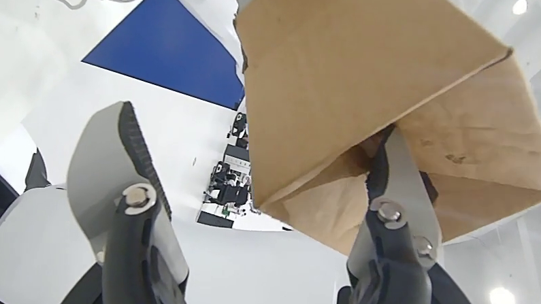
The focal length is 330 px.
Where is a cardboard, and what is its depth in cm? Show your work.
Pixel: (350, 47)
Edge pixels: (250, 131), (503, 44)
Size in the image = √((503 − 250)² + (131 − 44)²) = 268 px
True size ≈ 8.4 cm
Distance = focal length × true size ÷ size in the image = 330 × 8.4 ÷ 268 = 10.3 cm
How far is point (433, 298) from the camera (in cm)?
7.4
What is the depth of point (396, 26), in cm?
10.4
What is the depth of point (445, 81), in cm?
8.7
